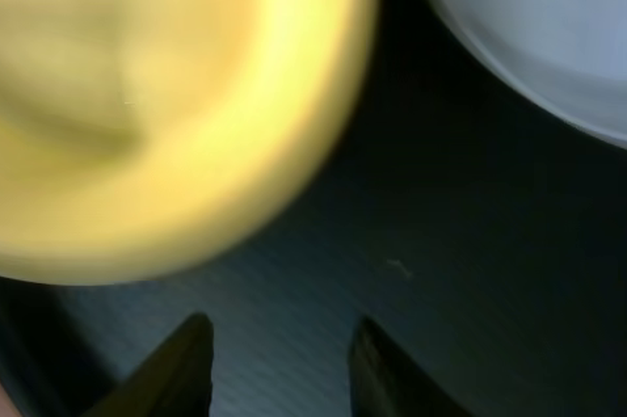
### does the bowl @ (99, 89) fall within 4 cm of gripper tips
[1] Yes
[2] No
2

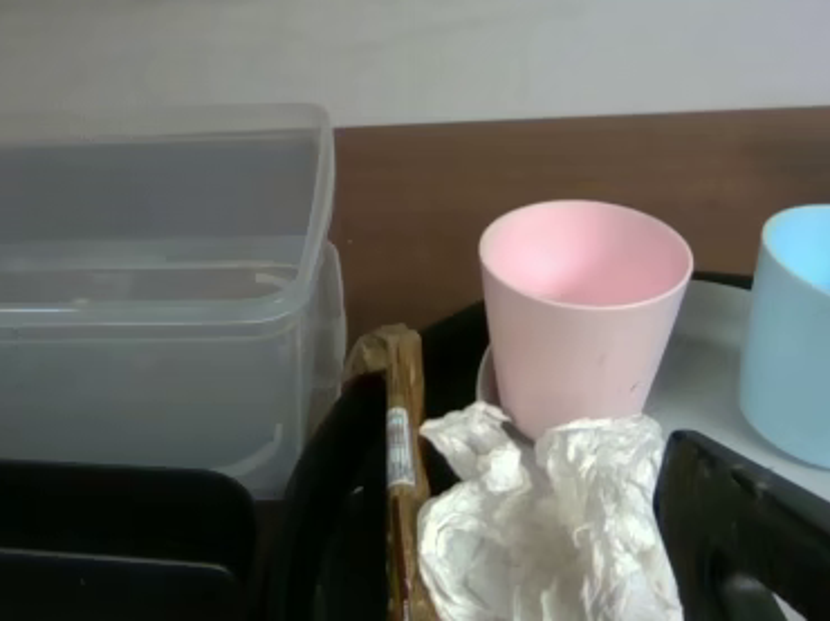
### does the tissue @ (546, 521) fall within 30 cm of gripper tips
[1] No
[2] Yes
2

